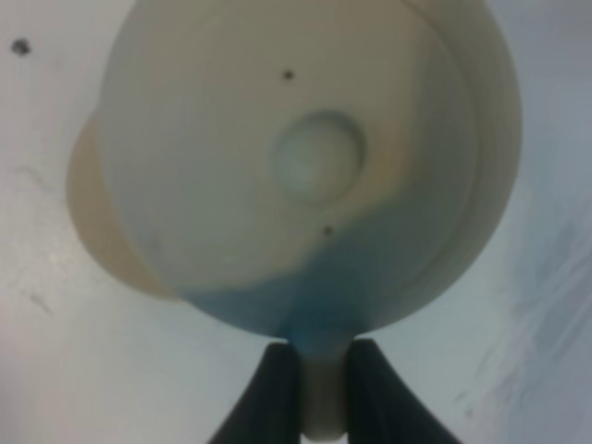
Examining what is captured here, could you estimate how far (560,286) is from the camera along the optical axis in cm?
31.2

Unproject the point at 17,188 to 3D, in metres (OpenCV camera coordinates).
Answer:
(-0.130, -0.016, 0.264)

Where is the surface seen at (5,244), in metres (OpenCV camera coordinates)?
(-0.138, 0.010, 0.269)

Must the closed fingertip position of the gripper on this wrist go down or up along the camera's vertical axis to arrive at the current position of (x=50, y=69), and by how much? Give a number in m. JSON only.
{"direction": "up", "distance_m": 0.100}

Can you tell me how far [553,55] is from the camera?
11.29 inches

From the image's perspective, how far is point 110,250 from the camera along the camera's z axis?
27.5 cm

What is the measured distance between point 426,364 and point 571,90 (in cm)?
16.3

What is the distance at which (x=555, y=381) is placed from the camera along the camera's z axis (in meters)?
0.322

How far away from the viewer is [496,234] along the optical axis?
30.3 cm

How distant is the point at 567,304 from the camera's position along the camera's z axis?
0.314m

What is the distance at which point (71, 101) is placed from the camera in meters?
0.261

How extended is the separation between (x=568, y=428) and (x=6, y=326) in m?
0.310

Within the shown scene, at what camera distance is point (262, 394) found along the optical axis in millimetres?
94

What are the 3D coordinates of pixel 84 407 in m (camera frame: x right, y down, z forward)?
(-0.111, 0.096, 0.295)

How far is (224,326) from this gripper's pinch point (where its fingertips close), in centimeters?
18.0

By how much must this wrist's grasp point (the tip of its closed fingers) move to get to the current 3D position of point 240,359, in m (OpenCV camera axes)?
(-0.033, 0.042, 0.178)

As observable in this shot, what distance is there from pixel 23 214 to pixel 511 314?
25.6cm

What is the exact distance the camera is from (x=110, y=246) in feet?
0.899

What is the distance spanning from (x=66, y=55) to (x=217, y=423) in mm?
200

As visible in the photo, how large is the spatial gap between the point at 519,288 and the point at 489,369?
0.049m

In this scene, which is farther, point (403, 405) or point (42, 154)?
point (42, 154)

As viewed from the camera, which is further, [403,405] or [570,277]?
[570,277]

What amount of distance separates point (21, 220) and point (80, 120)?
2.17 inches

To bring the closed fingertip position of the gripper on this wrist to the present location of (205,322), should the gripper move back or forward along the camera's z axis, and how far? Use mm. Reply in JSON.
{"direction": "forward", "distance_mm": 175}
